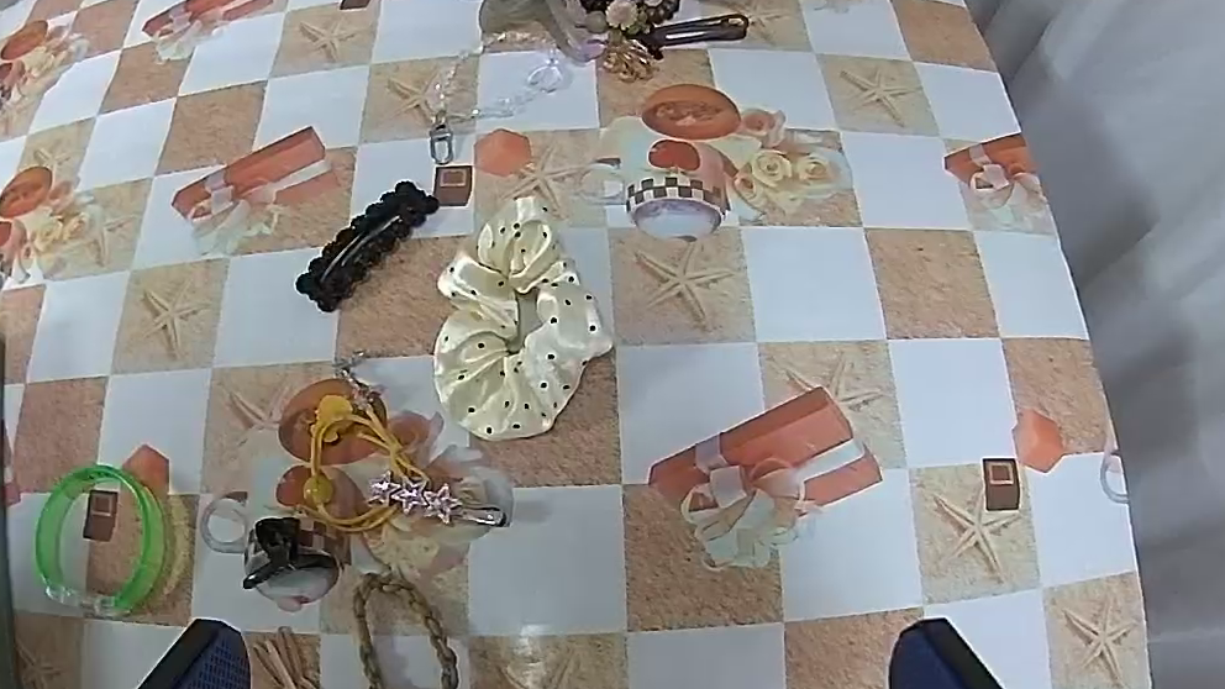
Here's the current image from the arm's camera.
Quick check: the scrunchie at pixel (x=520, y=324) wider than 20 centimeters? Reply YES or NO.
NO
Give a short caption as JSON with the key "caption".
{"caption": "Hair accessories scattered on a patterned table covering"}
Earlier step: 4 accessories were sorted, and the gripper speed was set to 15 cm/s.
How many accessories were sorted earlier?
Earlier, 4 accessories were sorted.
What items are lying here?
Scrunchie, hair clips, hair ties, green bracelet, clear beaded strand, braided band
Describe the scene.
Various hair accessories and pieces of jewelry are spread over a checkered tablecloth printed with starfish, cups, roses and gift boxes. Two dark gripper tips show at the bottom edge, and pale fabric hangs on the right.
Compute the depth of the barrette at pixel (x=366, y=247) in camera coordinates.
36.1 centimeters
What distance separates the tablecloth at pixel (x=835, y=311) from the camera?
35.1 centimeters
